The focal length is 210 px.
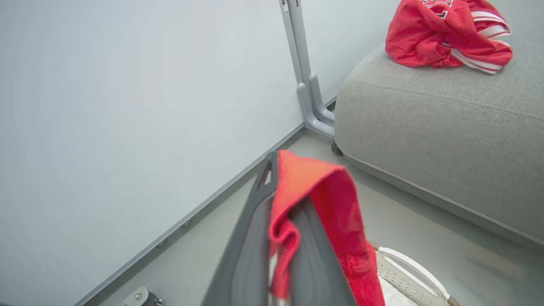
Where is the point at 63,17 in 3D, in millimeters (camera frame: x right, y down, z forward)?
(-360, -246, 322)

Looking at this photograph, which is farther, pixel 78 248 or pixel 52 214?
pixel 78 248

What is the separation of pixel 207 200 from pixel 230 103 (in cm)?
32.3

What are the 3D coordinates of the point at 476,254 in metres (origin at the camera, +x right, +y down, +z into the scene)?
(0.464, 0.214, 0.444)

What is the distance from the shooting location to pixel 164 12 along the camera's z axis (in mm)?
417

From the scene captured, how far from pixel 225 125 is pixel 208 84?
0.407 ft

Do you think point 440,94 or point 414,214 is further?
point 414,214

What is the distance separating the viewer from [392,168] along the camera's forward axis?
0.508m

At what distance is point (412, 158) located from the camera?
1.473 ft

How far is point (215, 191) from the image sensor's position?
0.685m

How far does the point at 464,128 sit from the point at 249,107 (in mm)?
516

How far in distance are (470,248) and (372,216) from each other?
22.4 centimetres

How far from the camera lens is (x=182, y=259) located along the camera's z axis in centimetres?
63.8

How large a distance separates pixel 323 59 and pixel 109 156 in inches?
29.35

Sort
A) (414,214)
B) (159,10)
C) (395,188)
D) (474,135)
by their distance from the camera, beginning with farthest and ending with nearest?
1. (395,188)
2. (414,214)
3. (159,10)
4. (474,135)

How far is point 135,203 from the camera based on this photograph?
52.9cm

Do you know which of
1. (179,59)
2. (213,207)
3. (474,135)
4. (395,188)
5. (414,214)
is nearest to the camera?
(474,135)

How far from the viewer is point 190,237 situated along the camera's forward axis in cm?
68.8

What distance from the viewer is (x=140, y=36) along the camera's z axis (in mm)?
407

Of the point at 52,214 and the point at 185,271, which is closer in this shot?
the point at 52,214

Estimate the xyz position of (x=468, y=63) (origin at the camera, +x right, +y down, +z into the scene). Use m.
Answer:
(0.351, -0.175, 0.353)

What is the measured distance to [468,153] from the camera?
1.168ft

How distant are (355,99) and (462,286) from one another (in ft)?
1.546
